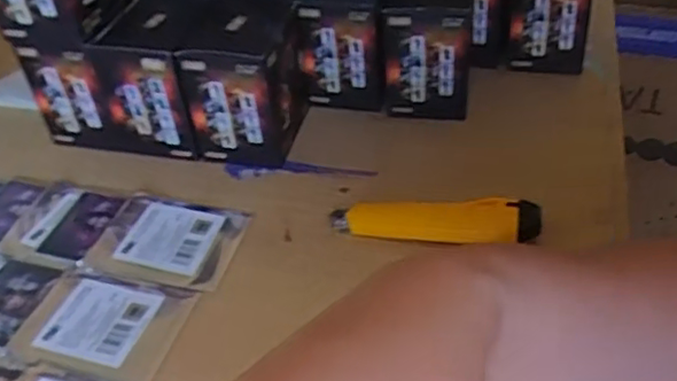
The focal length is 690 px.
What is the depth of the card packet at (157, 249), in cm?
51.5
